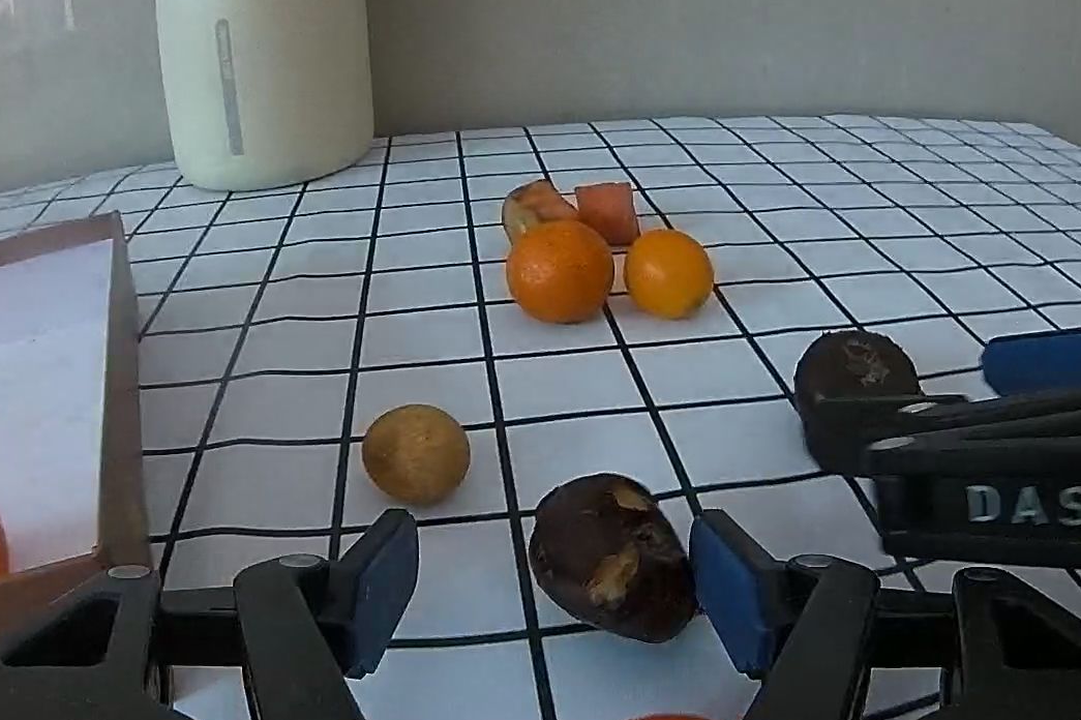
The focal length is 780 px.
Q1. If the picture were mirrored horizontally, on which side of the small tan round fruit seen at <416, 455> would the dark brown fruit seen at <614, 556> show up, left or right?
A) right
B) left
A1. B

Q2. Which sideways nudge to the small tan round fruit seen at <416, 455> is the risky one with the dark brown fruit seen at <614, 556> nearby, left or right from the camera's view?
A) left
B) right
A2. B

